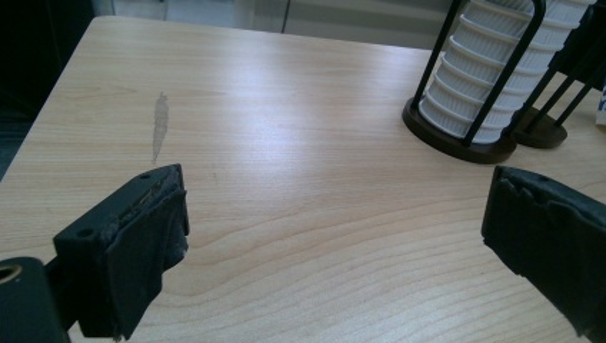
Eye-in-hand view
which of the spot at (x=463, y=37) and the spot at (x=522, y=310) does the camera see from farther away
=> The spot at (x=463, y=37).
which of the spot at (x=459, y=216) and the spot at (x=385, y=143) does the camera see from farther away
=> The spot at (x=385, y=143).
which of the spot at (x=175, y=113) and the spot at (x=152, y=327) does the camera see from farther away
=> The spot at (x=175, y=113).
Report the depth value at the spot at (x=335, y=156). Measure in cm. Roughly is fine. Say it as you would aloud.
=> Twenty-three centimetres.
